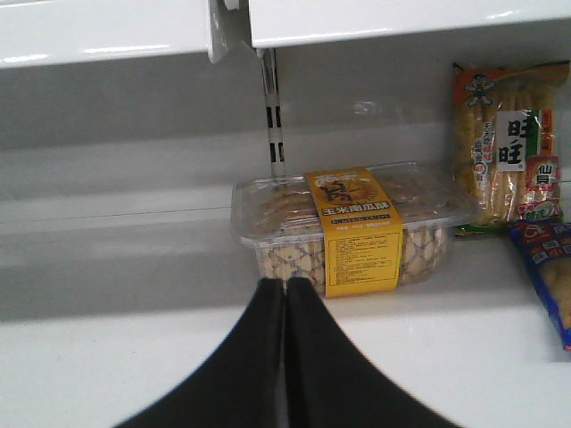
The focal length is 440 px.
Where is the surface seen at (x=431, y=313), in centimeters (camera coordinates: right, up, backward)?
(13.6, -11.0, -42.5)

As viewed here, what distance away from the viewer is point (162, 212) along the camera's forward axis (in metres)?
0.646

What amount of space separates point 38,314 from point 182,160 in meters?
0.253

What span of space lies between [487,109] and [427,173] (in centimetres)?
10.2

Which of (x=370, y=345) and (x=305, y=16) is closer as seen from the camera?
(x=305, y=16)

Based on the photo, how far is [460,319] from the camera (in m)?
0.414

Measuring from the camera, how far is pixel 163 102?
1.899 ft

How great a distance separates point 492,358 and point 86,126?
54.0 centimetres

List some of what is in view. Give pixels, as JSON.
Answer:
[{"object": "clear snack box", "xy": [348, 224]}]

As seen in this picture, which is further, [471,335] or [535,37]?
[535,37]

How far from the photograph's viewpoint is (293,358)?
0.089m

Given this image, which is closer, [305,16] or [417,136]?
[305,16]

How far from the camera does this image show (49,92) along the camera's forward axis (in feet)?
1.881

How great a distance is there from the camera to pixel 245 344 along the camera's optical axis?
0.272 ft

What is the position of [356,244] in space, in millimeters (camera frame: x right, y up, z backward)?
(64, -43, -414)

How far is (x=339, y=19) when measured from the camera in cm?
17.8

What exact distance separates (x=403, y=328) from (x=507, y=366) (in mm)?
87

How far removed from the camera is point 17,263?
1.922 ft
